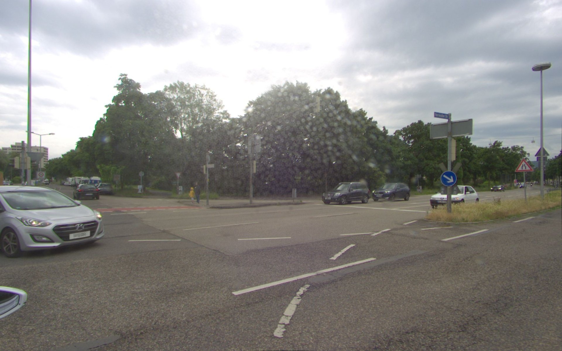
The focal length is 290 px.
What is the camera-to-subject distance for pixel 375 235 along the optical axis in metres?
8.31

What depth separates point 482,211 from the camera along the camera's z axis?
40.3ft

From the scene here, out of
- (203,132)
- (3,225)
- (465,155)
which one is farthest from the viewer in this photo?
(465,155)

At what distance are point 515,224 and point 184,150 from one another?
3259 cm

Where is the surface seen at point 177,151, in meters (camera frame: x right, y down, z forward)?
(-13.83, -3.68, 38.17)

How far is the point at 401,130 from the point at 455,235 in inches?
2127

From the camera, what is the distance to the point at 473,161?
7468 centimetres

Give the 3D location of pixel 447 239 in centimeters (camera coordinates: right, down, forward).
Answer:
(439, 150, 759)

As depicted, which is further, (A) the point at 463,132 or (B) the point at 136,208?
(B) the point at 136,208

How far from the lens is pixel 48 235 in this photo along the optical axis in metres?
6.03

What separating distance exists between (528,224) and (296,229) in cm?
891

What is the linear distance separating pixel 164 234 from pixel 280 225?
3874 mm

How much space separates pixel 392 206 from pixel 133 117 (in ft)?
103

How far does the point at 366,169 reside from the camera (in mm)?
38368

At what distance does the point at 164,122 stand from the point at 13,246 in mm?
33414

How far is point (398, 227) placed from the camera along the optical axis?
9956 millimetres

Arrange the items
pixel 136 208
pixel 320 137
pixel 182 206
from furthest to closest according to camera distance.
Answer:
pixel 320 137 → pixel 182 206 → pixel 136 208

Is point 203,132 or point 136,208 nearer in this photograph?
point 136,208

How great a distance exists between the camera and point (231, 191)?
37.8 metres

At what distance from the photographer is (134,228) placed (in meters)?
9.90

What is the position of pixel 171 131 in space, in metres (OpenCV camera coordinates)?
(-14.37, -6.22, 37.47)

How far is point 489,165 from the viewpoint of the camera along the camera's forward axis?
6852 centimetres

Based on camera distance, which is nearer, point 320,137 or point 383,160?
point 320,137
